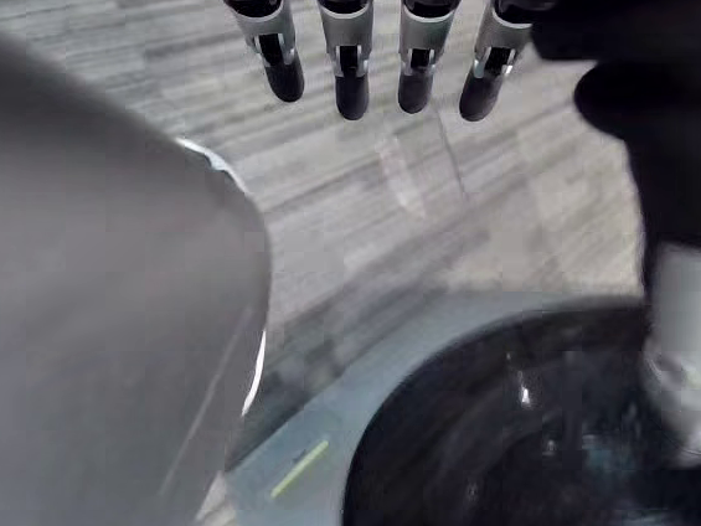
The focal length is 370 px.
### What's the camera's distance to the spot at pixel column 187, row 22, in millimetres?
564 mm

### Taking depth into account, what's the distance between the spot at pixel column 91, row 70 and the spot at pixel column 453, row 278, in millimetres?
705 mm

### The spot at pixel column 365, row 274 or the spot at pixel column 125, row 508, which one's closer?
The spot at pixel column 125, row 508

### distance the spot at pixel column 187, row 22 and the spot at pixel column 281, row 19
(Unit: millimetres)
588 mm

### For the spot at pixel column 281, row 19 and the spot at pixel column 91, row 70, whose distance to the camera is larger?
The spot at pixel column 91, row 70

